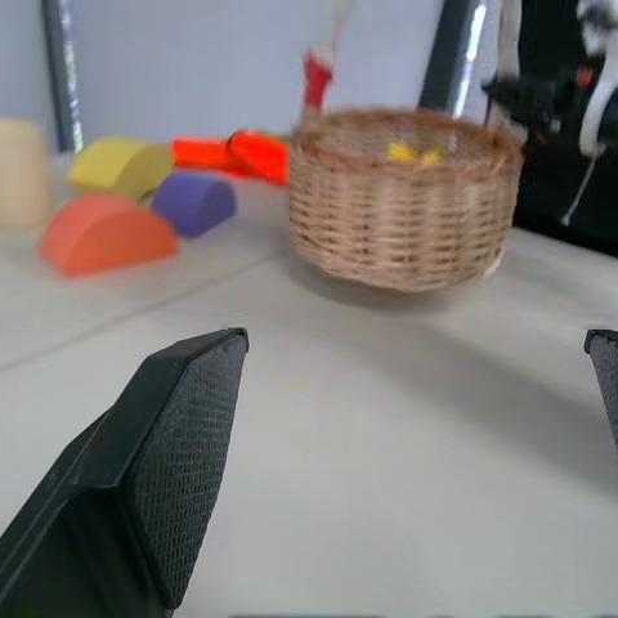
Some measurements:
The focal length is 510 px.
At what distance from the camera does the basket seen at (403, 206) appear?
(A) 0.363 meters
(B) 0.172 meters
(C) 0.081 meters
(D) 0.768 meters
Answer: (A) 0.363 meters
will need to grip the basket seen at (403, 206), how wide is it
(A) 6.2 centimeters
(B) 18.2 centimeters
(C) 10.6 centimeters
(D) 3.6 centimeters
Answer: (B) 18.2 centimeters
